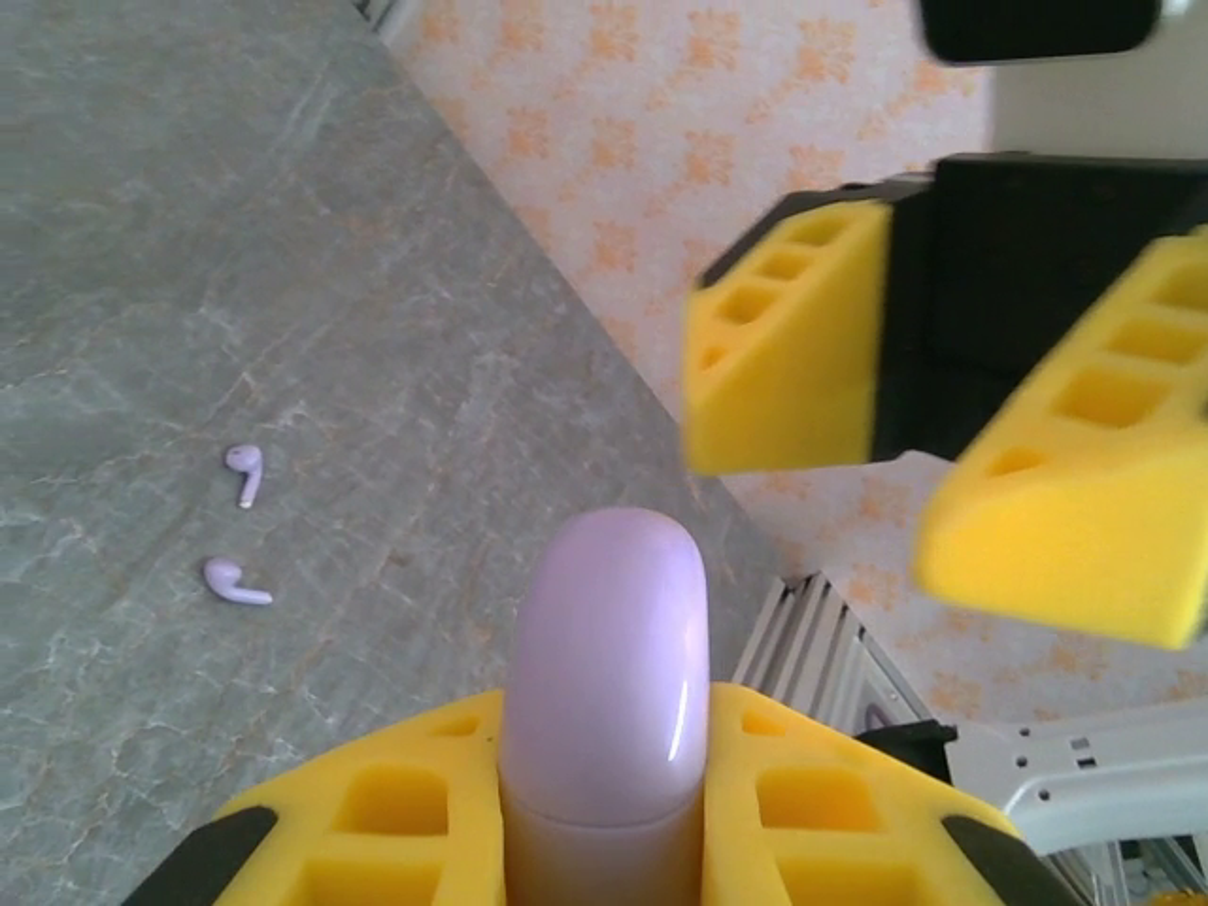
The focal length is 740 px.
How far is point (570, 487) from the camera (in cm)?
55.4
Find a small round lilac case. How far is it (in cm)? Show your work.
Pixel: (608, 659)
Edge pixels: (503, 706), (708, 706)
Size in pixels = 708 − 503 = 205 px
Physical size ≈ 1.9 cm
Distance from the camera = focal length × physical size / size in pixels = 740 × 1.9 / 205 = 6.9 cm
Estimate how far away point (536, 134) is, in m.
0.73
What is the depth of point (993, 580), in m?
0.10
